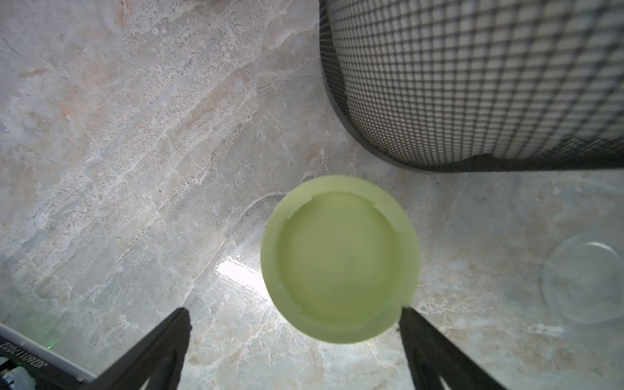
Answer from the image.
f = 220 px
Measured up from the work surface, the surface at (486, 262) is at 0.0 inches.
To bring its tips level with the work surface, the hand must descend 3.6 inches.
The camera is 7.4 inches above the work surface.
